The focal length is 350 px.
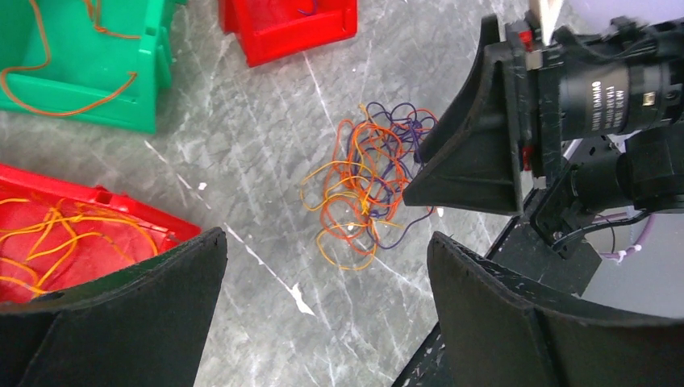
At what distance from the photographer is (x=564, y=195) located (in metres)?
0.433

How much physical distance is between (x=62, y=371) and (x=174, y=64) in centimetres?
31.6

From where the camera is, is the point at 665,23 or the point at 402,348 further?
the point at 402,348

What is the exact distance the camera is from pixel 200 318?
120 millimetres

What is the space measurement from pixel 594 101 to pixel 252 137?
26.4cm

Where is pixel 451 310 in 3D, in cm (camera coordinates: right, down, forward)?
(3.7, 3.8, 11.5)

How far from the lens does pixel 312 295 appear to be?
0.319 metres

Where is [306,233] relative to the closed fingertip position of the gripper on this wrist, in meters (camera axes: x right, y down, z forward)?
(-0.027, 0.018, 0.179)

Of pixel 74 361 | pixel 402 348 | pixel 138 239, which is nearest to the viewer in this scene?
pixel 74 361

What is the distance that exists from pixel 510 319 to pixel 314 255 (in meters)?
0.261

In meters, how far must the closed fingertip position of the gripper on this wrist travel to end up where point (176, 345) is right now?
0.069

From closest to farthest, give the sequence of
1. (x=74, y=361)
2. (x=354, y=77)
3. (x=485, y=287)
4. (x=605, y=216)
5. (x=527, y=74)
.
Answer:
(x=74, y=361) → (x=485, y=287) → (x=527, y=74) → (x=354, y=77) → (x=605, y=216)

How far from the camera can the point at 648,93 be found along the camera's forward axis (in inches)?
6.98

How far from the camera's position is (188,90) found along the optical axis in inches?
12.54

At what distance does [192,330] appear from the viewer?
0.113 meters

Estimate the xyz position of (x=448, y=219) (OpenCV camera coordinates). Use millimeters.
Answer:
(119, 26, 384)

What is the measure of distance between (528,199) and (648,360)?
1.428ft

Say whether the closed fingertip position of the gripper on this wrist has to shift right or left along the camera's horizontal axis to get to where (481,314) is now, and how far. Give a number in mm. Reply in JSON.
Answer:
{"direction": "right", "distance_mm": 43}

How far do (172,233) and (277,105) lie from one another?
162 millimetres

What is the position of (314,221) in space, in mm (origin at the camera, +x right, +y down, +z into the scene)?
(-26, 24, 334)

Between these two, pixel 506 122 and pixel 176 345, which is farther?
pixel 506 122

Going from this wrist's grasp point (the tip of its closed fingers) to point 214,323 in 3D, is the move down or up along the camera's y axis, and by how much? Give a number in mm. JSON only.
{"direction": "down", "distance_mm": 89}

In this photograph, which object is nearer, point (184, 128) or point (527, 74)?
point (527, 74)

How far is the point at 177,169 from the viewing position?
30.2 cm

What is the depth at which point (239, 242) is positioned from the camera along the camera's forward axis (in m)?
0.308

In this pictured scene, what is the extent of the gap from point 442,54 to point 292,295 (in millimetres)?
334

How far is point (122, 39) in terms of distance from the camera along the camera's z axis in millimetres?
305
